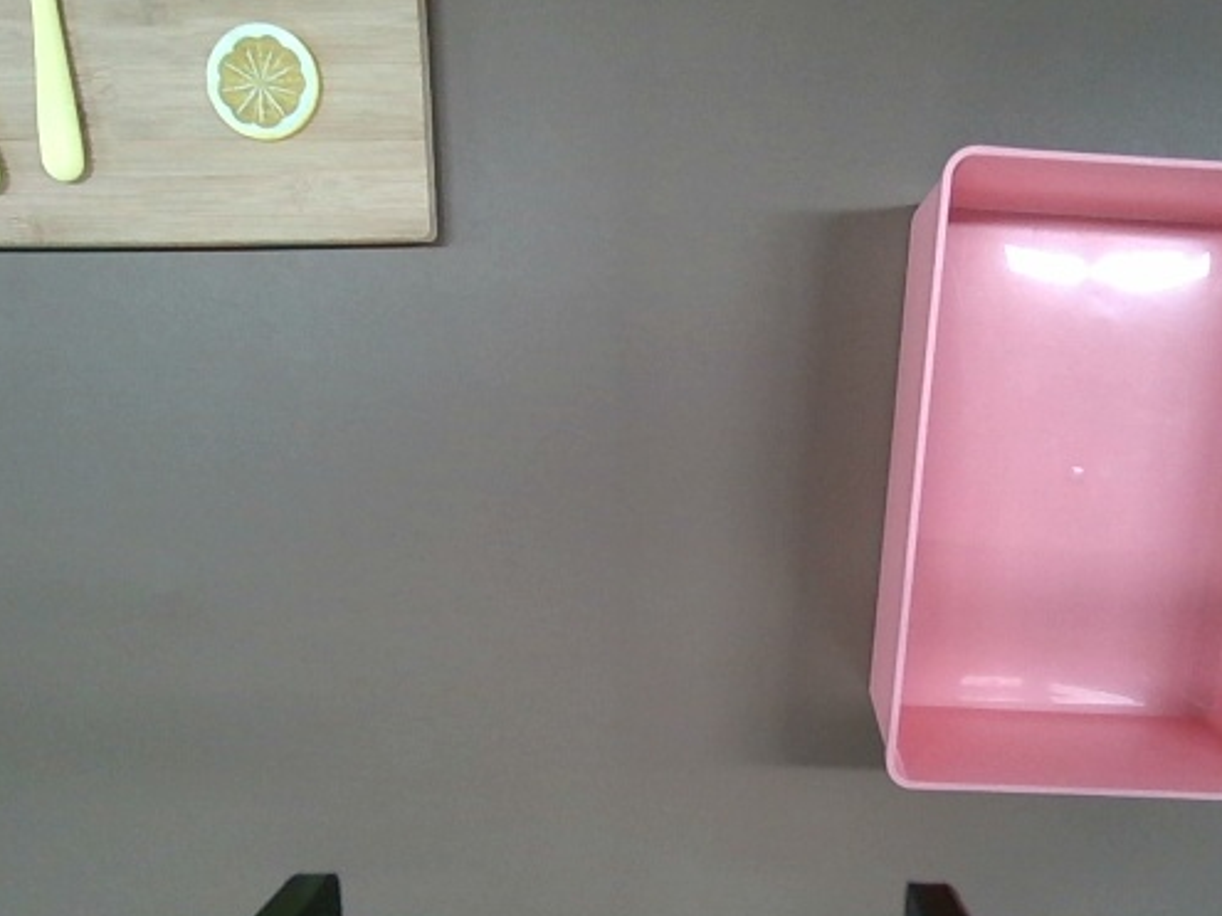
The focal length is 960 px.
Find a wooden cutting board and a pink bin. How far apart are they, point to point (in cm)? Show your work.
Wooden cutting board: pixel (176, 179), depth ≈ 52.5 cm
Pink bin: pixel (1159, 364), depth ≈ 55.9 cm
Gap in the image plane ≈ 56.9 cm
Depth gap = 55.9 - 52.5 = 3.4 cm
Total distance = √(gap in the image plane² + depth gap²) = √(56.9² + 3.4²) = 57.0 cm
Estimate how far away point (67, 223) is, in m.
0.530
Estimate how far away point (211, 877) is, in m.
0.621
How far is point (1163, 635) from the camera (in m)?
0.591
